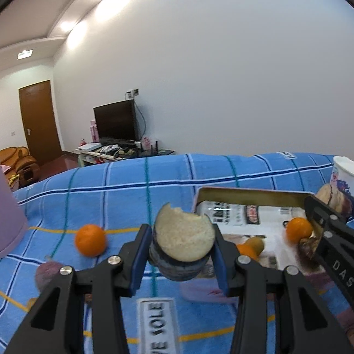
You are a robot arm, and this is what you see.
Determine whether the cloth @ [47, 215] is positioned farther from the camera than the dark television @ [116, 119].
No.
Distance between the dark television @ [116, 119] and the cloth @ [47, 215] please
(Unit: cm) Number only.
168.4
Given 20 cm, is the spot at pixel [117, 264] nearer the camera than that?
Yes.
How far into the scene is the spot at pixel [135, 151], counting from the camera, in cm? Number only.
153.9
